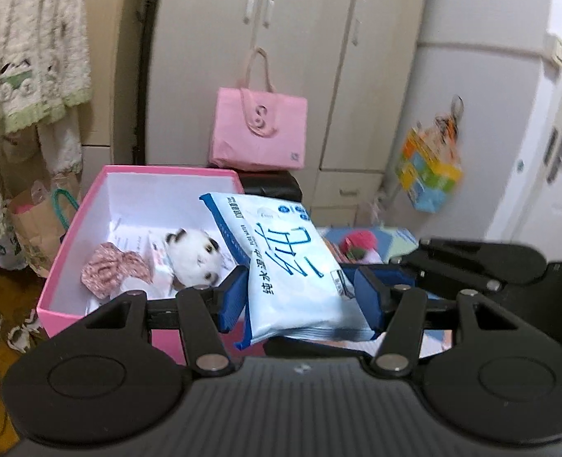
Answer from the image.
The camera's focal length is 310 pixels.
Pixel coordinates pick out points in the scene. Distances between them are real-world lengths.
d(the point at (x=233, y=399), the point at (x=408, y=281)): 14.2 centimetres
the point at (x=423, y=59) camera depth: 109.4 centimetres
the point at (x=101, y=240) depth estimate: 38.8 centimetres
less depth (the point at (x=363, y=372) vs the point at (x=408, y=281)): the point at (x=363, y=372)
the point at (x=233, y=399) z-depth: 5.0 centimetres
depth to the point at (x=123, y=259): 33.2 centimetres
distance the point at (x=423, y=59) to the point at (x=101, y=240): 136.1 centimetres
